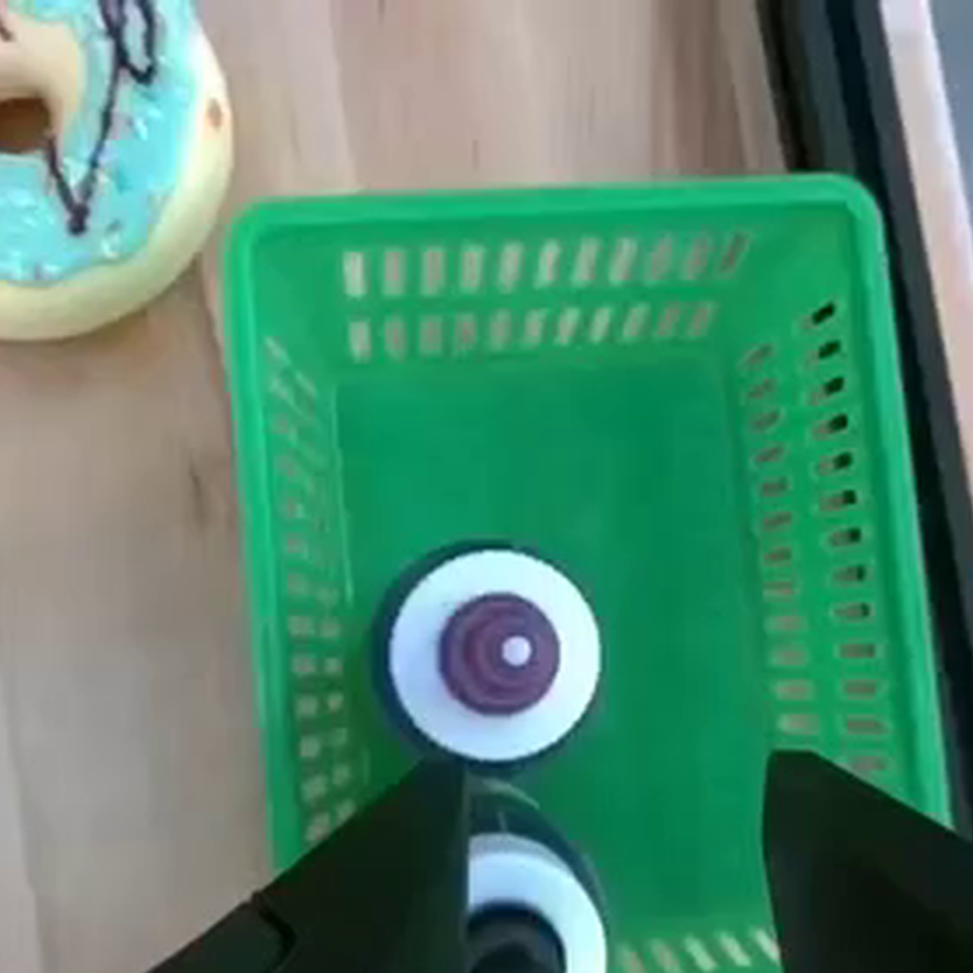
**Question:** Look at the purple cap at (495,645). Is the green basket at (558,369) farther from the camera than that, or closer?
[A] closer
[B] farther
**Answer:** B

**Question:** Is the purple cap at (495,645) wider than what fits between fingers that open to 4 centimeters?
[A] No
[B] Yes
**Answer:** A

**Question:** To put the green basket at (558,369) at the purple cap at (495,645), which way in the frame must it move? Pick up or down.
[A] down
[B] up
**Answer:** A

